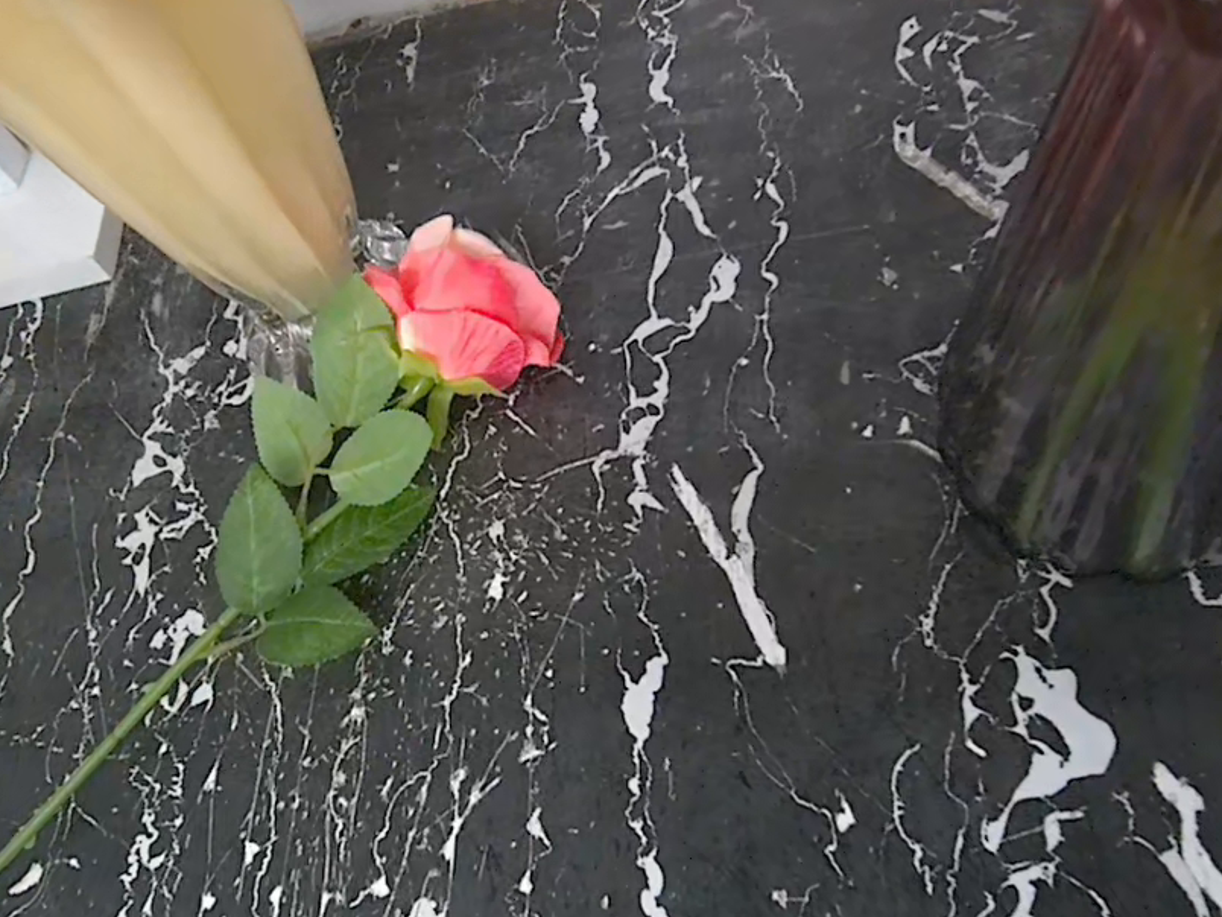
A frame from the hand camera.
Q1. Test: the pink rose width greater than 22 millimetres?
A1. yes

Q2. Where along the depth axis is the pink rose, counting from the camera? In millimeters, please. Reply in plain English.
A2. About 388 millimetres from the camera.

Q3. Report the point-to-point distance between the leaf at x=259, y=548 and the pink rose at x=471, y=307. In millimeters, please. Reply in plain English.
A3. 119 millimetres

